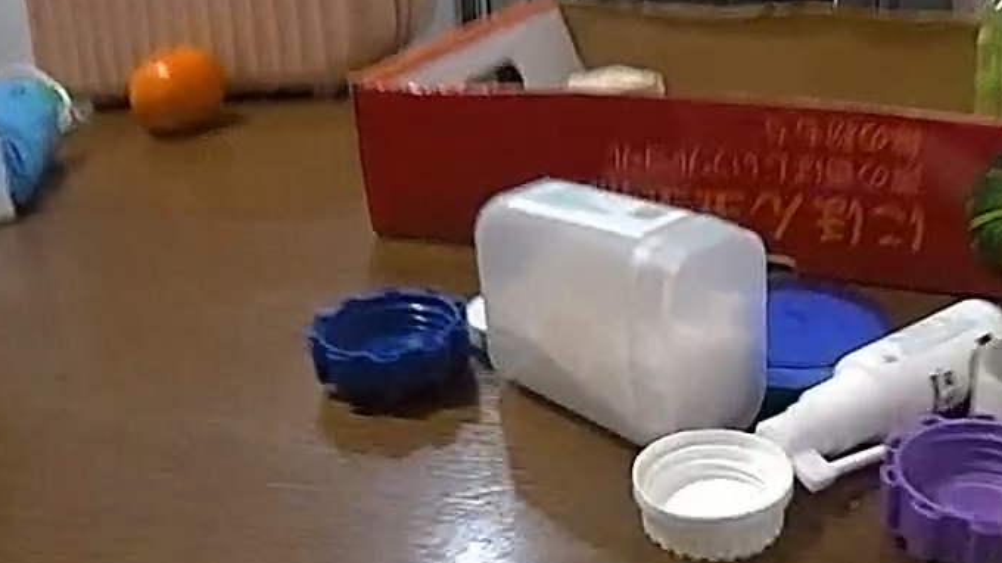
Sweeping your gaze down the frame from its upper edge, which would you notice first, the white cap at <713, 495> or the white bottle at <909, 376>?
The white bottle.
Interpolating halfway from the white bottle at <909, 376> toward the white cap at <713, 495>, is the new point to the right or left of where you started?
Left.
Calling sorted(objects, key=lambda o: o.y) on pixel coordinates with y pointing down, which is first, the white bottle at <909, 376> or the white cap at <713, 495>?
The white bottle.
Is the list [the white cap at <713, 495>, the white bottle at <909, 376>] already sorted by image x from largest to smallest, with x growing rightward?
No.
